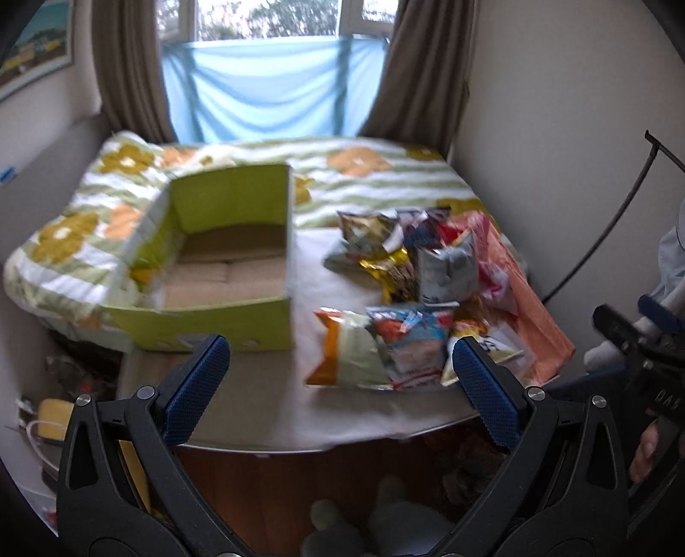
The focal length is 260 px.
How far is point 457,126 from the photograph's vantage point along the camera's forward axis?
4.140ft

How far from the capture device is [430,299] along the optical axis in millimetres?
342

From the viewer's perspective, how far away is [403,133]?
1.375m

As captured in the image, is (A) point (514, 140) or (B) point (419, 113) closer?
(A) point (514, 140)

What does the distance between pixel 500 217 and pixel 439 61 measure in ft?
3.021

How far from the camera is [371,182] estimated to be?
3.324 ft

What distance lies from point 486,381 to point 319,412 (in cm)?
25.7

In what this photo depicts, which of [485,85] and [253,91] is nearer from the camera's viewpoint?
[485,85]

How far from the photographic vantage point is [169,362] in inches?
11.64

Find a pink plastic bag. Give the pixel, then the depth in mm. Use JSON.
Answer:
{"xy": [527, 300], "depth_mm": 369}

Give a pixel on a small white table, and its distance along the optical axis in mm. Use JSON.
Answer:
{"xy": [266, 411], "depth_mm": 278}

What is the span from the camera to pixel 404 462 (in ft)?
2.302

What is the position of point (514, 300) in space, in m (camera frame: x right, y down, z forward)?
(0.301, 0.061, 0.385)

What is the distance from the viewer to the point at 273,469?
659 mm

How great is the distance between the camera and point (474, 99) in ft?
3.450

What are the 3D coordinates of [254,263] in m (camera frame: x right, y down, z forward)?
(-0.149, -0.002, 0.433)

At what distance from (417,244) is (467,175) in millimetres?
1069

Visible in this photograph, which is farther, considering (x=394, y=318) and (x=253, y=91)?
(x=253, y=91)

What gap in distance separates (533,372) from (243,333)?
1.434 feet
